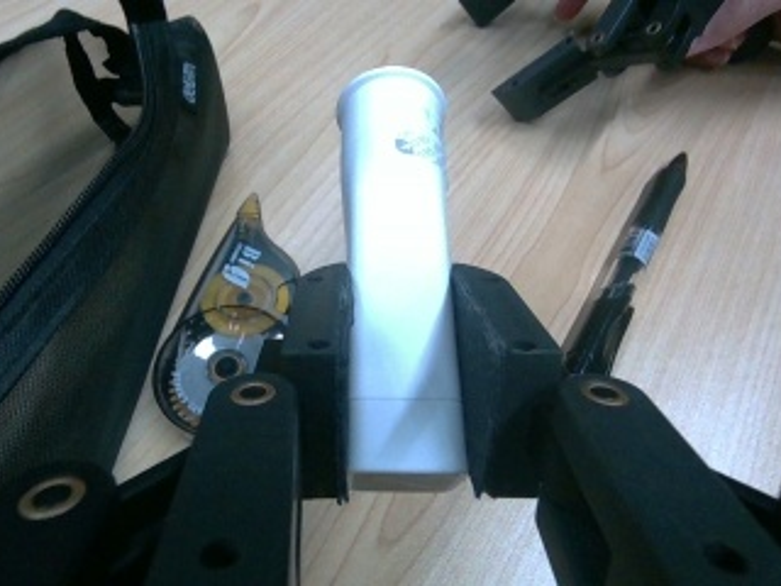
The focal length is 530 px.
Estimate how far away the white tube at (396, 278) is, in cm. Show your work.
Real span ≈ 2.0 cm
Edge pixels: (350, 280), (448, 277)
Span in pixels = √((448 − 350)² + (280 − 277)²) = 98 px
Distance = focal length × real span / span in pixels = 530 × 2.0 / 98 = 10.8 cm
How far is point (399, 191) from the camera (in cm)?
12.3
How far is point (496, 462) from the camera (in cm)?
7.9
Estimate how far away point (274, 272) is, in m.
0.19
